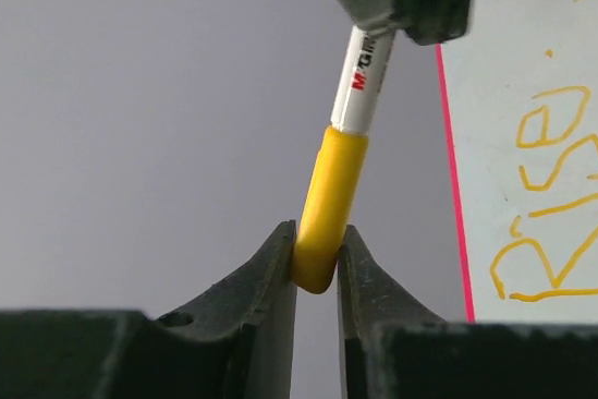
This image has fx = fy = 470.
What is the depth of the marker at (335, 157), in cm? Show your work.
Real size: about 1.0 cm
Edge pixels: (319, 153), (361, 164)
Size in the image = sqrt((361 - 319)^2 + (164 - 153)^2) = 43 px
Depth = focal length * real size / size in the image = 470 * 1.0 / 43 = 10.9 cm
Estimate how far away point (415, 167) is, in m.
0.71
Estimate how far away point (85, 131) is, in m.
0.63
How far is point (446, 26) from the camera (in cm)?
9.5
